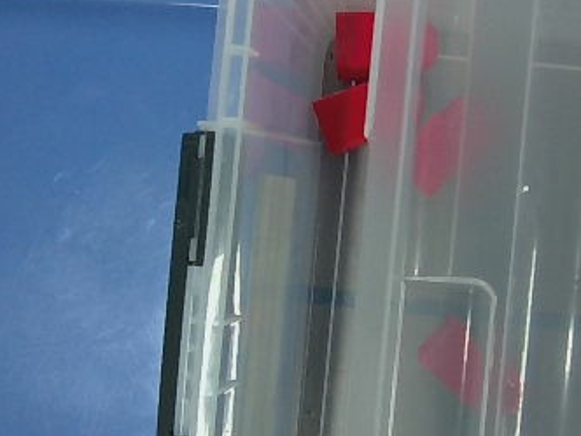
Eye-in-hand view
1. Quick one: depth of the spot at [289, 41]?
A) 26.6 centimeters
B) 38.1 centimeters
B
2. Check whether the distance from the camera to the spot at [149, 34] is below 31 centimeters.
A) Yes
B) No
B
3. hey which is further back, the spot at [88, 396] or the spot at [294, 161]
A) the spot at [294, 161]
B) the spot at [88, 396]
B
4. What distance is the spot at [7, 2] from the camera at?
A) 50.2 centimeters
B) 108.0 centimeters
A
